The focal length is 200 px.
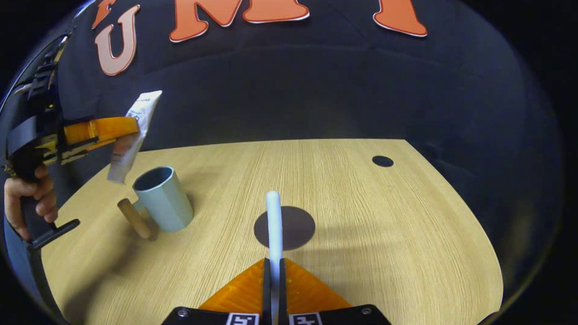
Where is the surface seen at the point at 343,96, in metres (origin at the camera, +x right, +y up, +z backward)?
(0.128, 0.175, -0.423)

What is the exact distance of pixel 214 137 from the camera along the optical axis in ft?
1.74

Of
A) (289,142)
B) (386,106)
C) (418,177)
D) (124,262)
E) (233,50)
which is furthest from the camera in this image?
(289,142)

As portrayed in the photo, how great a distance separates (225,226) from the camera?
0.25 m

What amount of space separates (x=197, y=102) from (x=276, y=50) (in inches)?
10.40

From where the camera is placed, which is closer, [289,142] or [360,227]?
[360,227]

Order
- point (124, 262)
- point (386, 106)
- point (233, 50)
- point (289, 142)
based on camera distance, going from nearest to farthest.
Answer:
point (124, 262)
point (233, 50)
point (386, 106)
point (289, 142)

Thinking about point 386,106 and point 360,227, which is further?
point 386,106

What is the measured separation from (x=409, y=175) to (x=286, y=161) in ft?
0.85

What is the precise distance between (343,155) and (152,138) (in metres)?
0.61

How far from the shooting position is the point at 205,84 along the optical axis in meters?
0.44

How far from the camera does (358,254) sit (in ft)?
0.65

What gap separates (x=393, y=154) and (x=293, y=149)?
0.796ft

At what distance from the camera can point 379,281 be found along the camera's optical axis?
0.520 feet

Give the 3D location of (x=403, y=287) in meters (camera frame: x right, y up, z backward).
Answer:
(0.133, -0.150, -0.145)

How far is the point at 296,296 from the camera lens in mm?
82

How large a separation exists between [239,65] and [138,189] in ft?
1.22

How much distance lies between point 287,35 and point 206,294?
52.5cm

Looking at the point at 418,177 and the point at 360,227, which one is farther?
the point at 418,177

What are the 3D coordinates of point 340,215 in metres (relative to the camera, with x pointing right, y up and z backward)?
(0.075, -0.085, -0.260)

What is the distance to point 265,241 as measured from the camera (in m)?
0.23

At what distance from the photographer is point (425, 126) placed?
424 millimetres

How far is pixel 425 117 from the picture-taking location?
0.41m
